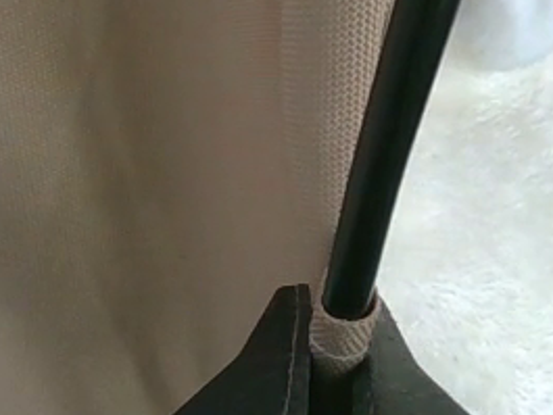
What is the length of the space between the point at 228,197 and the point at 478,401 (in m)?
0.120

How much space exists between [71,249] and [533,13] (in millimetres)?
139

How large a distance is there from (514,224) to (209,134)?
4.45 inches

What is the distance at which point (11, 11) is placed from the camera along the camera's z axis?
177 millimetres

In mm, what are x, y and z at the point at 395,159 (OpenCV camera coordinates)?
(14, -5, 93)

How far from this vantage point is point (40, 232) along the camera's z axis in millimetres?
189

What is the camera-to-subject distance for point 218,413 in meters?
0.090

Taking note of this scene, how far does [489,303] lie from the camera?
0.238 m

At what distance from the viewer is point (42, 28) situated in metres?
0.179

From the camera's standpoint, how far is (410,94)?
89mm

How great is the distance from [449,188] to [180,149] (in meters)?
0.090

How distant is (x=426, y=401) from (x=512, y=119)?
0.529ft

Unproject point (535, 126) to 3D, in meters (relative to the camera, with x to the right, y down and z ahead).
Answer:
(0.077, -0.024, 0.240)

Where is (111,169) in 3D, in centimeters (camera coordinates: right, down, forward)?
(-3.7, -0.8, 18.7)

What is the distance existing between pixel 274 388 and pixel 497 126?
160 mm

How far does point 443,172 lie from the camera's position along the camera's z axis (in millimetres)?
230

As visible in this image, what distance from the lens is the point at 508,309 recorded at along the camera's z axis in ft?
0.788

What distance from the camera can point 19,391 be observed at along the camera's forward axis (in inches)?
7.89
